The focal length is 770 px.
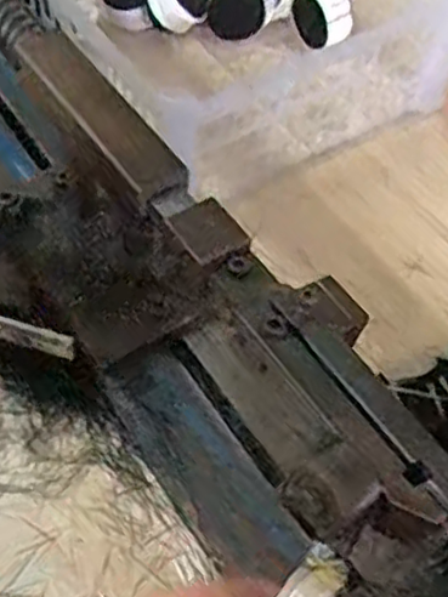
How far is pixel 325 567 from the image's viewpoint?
29.3cm

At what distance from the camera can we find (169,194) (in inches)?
15.14

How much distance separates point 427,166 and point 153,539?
1.155ft

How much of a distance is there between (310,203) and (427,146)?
12.3cm

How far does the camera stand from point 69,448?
18.20 inches

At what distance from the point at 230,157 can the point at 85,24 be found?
0.600 feet

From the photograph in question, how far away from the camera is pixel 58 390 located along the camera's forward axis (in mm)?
476

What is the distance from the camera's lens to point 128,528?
0.438 metres

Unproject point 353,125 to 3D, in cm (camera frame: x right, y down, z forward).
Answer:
(10.0, -13.4, 62.7)

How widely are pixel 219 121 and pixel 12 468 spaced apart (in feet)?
0.823

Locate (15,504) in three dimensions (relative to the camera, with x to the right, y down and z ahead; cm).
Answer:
(-12.3, 12.2, 44.0)

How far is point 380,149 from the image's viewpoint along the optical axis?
2.018ft

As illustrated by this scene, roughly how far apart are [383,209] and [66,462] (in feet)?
0.953

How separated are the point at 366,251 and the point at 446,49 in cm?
17.7

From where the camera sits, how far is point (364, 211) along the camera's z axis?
0.572m

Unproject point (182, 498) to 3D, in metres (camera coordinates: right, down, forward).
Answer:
(-0.024, 0.114, 0.434)

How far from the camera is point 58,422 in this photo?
470 mm

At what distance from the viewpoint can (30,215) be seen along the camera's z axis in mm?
482
